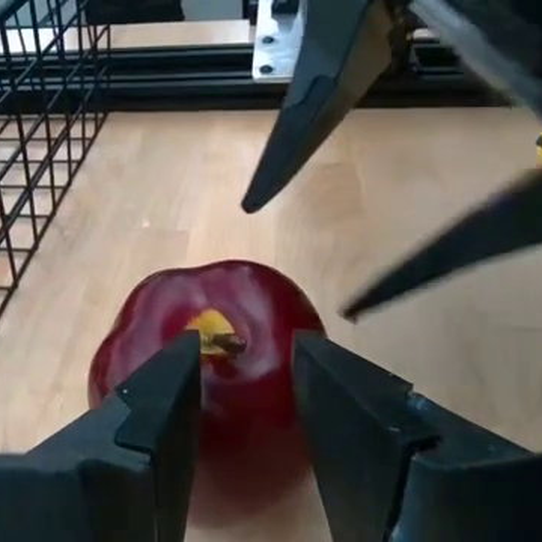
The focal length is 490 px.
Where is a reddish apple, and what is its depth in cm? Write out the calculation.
Position in the image: (234, 300)
Edges: (140, 284), (306, 473)
Span in pixels = sqrt((306 - 140)^2 + (473 - 284)^2) = 252 px
Physical span ≈ 6.4 cm
Distance from the camera = focal length * physical span / span in pixels = 490 * 6.4 / 252 = 12.4 cm
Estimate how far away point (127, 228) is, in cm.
27.3
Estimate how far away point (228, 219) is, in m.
0.27
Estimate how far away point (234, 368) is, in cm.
11.4
